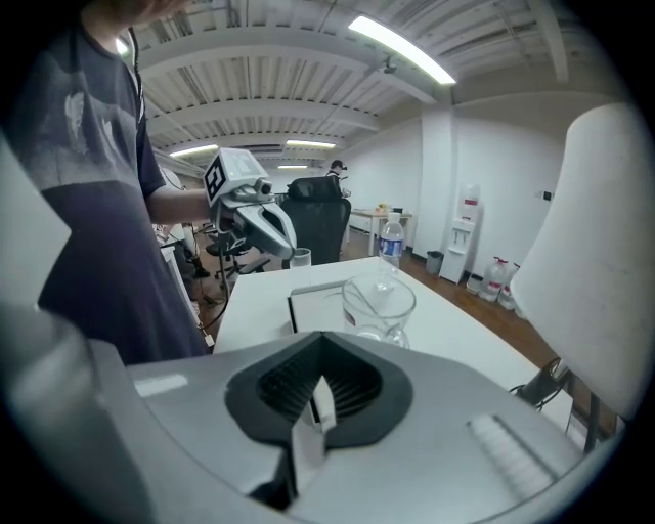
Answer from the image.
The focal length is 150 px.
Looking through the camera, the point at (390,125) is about 2.56 metres away.
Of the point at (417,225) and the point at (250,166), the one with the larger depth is the point at (417,225).
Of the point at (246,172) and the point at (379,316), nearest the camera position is the point at (379,316).
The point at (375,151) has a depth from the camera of 3.17 metres.
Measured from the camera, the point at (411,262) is 2.46 metres away.
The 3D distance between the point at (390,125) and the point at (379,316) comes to 4.02 metres.
